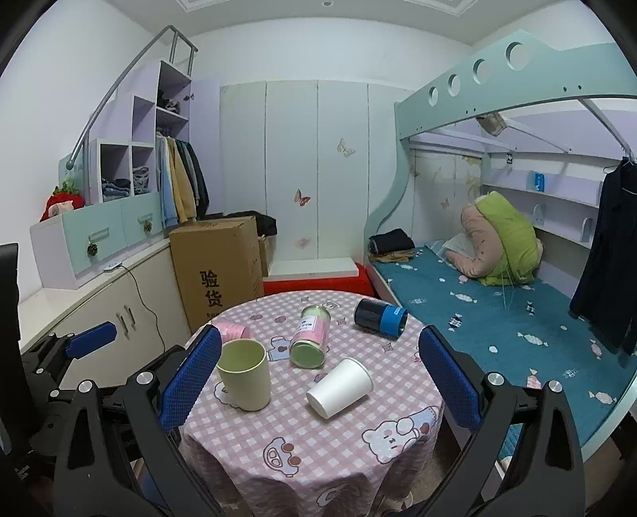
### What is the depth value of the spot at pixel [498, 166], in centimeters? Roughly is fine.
Approximately 163 centimeters.

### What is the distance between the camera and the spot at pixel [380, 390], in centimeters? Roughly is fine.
Approximately 37 centimeters.

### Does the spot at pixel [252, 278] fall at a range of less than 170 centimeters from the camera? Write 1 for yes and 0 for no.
1

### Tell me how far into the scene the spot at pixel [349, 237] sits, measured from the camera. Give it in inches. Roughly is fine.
Approximately 78 inches.

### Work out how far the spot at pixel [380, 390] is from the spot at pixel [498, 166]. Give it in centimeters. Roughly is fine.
Approximately 221 centimeters.

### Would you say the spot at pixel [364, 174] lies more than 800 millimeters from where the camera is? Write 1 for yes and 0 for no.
1

